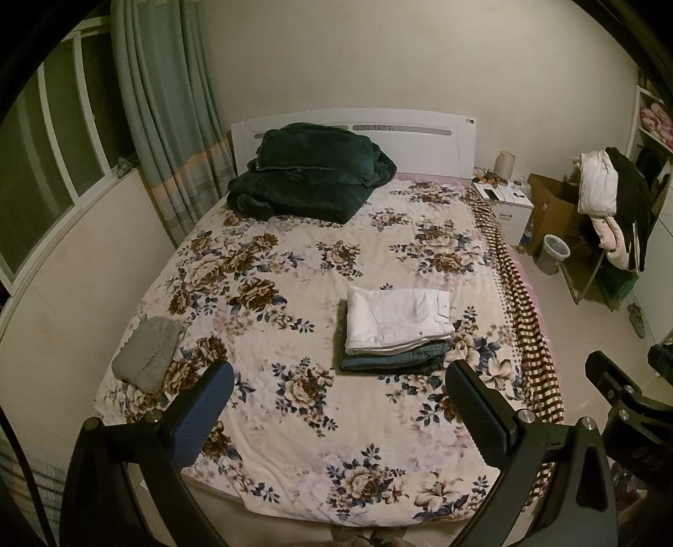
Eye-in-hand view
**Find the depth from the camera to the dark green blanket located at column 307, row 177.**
1229 millimeters

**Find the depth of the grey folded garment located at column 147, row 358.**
666 millimeters

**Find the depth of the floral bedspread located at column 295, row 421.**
609 millimeters

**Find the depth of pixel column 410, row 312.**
672 millimeters

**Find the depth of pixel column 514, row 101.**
1134 millimeters

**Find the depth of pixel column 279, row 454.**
552 millimeters

